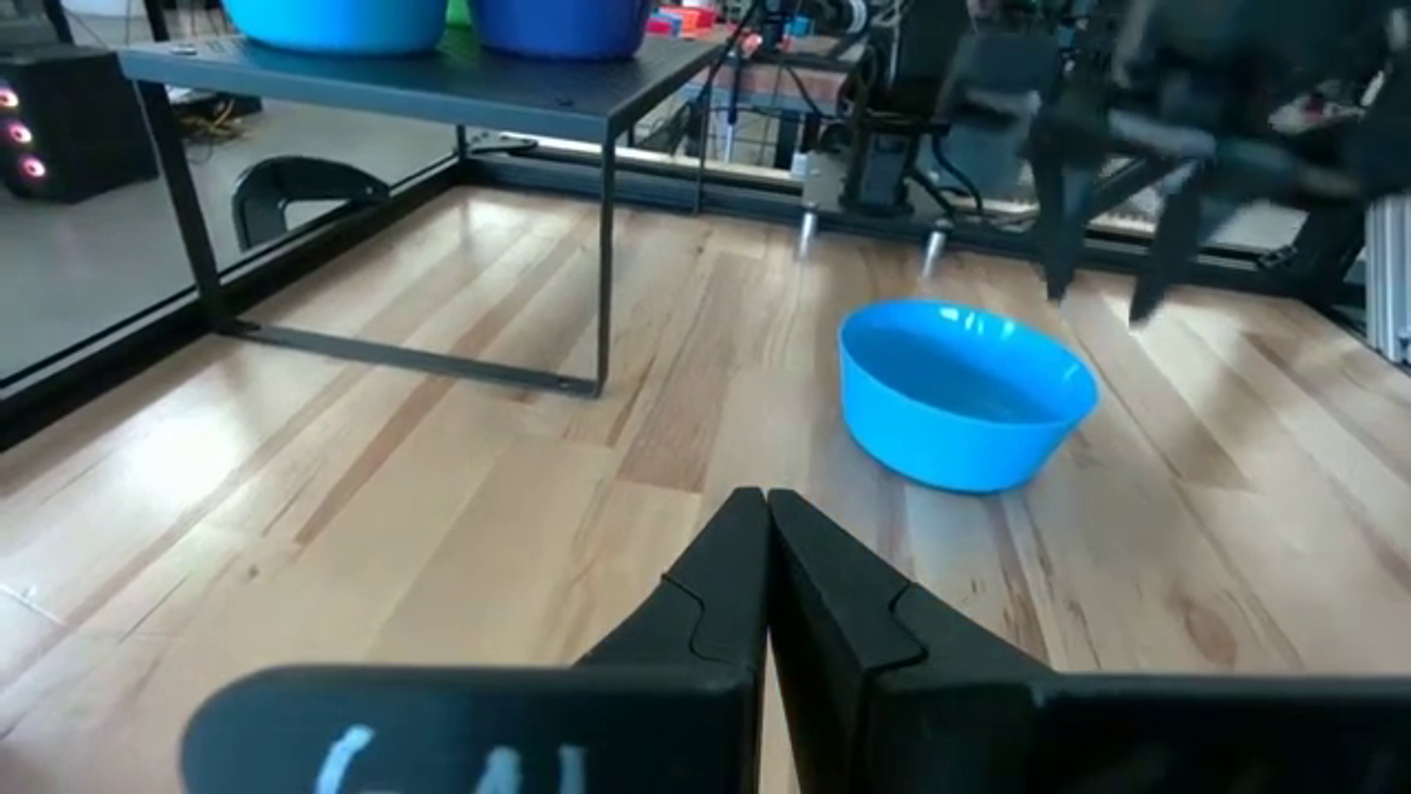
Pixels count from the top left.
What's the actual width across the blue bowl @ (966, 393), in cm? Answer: 10.0 cm
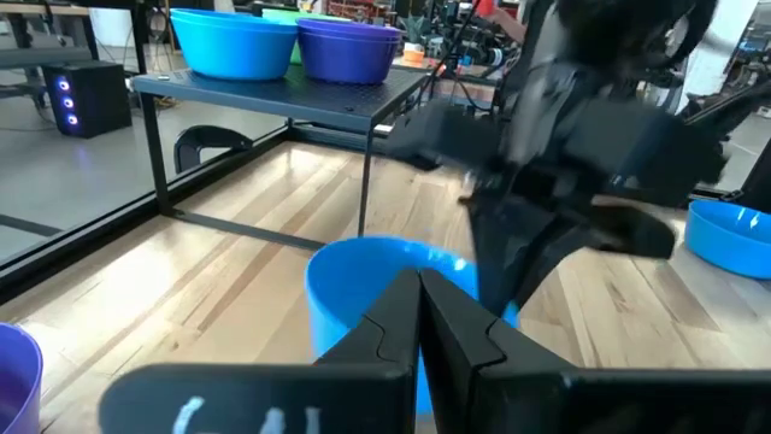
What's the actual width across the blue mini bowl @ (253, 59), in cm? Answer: 5.0 cm
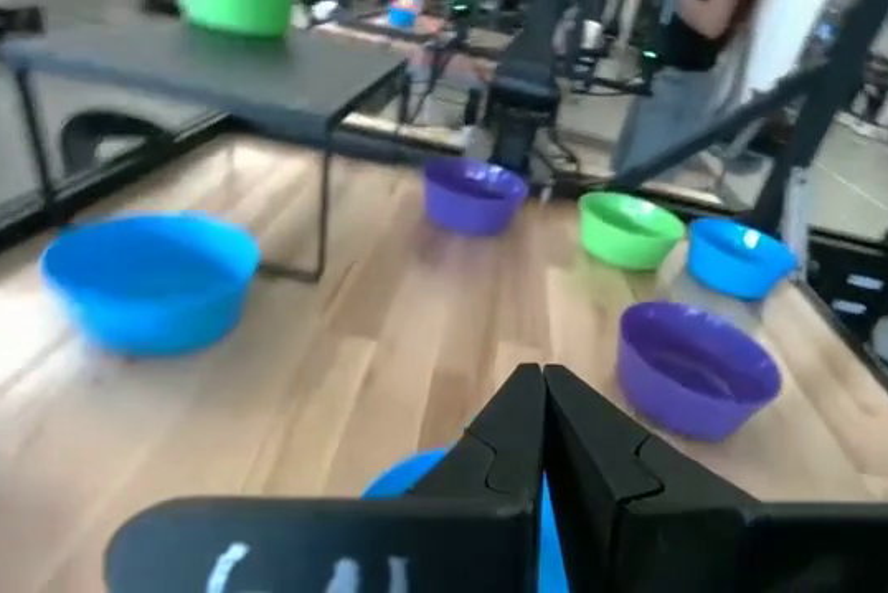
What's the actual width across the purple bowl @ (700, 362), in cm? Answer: 11.0 cm
